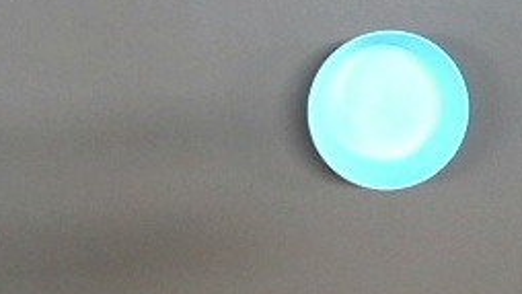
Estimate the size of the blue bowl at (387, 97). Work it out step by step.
Real size ~ 12.2 cm
Edge pixels: (307, 111), (467, 111)
Size in the image = 467 - 307 = 160 px
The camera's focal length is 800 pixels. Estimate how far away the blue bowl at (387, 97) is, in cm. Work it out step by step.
Depth = focal length * real size / size in the image = 800 * 12.2 / 160 = 61.0 cm
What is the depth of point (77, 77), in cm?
63.5
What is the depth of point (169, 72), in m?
0.633
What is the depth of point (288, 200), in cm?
64.8
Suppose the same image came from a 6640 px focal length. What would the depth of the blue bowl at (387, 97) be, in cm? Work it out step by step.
Depth = focal length * real size / size in the image = 6640 * 12.2 / 160 = 506.3 cm
